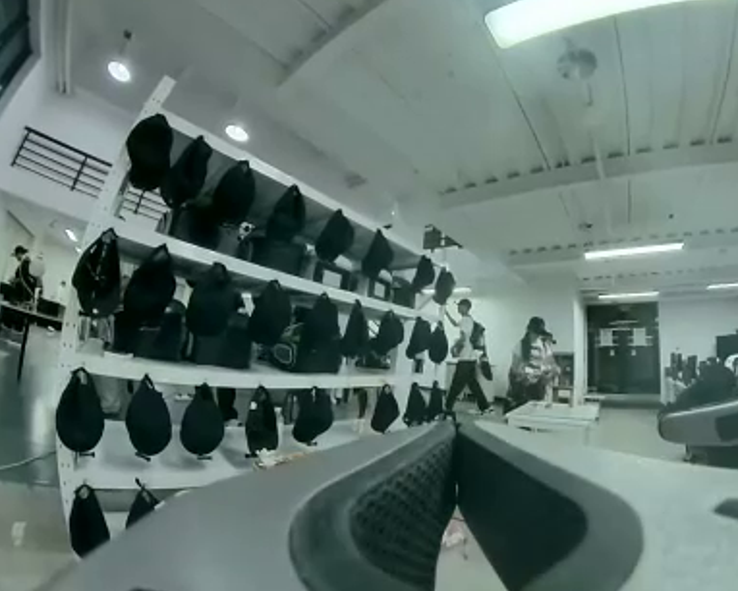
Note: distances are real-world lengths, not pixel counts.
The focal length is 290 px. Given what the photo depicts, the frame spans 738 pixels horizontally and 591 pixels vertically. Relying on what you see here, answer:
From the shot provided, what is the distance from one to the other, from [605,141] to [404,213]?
1860mm

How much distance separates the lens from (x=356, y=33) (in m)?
1.210

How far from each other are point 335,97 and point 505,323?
162.16 inches

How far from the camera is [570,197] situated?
2.420 meters

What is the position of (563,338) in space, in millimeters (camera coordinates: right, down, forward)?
(3019, 736, 3916)

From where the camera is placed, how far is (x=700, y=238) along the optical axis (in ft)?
7.152

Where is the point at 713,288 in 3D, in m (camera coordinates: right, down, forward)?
(5.588, -0.038, 2.711)

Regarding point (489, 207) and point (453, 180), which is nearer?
point (453, 180)

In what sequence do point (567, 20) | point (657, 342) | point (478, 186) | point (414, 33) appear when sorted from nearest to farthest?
point (567, 20)
point (414, 33)
point (478, 186)
point (657, 342)

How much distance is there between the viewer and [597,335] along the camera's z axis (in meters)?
4.109

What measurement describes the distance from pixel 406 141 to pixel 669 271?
186.96 inches

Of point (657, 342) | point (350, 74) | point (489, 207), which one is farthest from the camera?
point (657, 342)

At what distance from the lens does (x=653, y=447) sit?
230.9 centimetres

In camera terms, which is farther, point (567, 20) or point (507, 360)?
point (507, 360)

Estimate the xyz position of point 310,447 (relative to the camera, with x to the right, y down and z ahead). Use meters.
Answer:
(-0.289, 0.683, 1.287)

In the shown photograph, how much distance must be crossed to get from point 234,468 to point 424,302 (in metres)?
1.546

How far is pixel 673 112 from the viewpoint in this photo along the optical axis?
3.510ft

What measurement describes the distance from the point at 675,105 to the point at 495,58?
51.19 inches

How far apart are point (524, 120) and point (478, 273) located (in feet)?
9.720

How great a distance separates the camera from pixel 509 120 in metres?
1.746

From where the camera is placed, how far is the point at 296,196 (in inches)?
49.07

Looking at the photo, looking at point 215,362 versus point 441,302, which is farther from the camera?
point 441,302

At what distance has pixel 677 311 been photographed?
3195 mm
